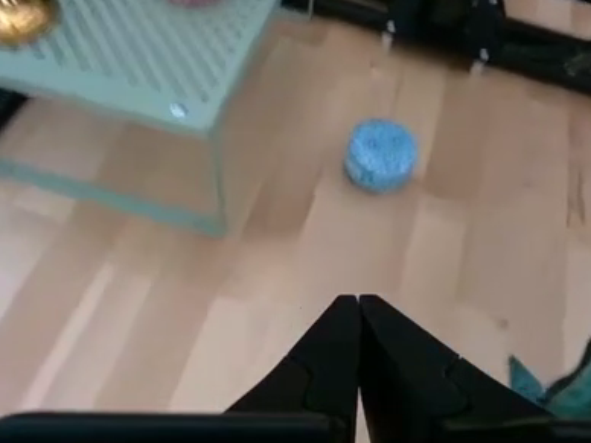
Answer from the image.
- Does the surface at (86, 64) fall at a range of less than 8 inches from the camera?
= No
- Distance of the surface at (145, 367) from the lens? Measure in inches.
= 14.1
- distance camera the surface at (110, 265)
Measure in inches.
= 15.6
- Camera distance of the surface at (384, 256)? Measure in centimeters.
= 42.2
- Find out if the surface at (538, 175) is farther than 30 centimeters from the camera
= Yes
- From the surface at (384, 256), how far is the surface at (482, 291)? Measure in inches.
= 3.4
